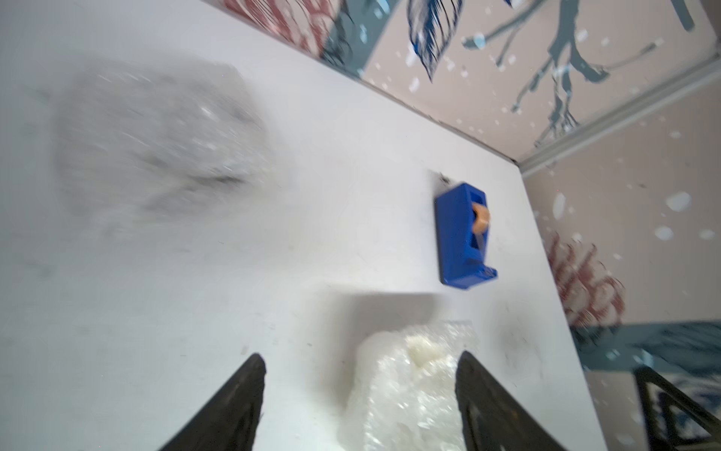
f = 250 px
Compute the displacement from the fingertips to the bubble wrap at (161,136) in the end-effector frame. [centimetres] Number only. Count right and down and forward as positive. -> [-20.6, -4.3, 21.0]
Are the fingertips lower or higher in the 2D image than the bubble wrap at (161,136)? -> lower
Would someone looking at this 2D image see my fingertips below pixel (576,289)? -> yes
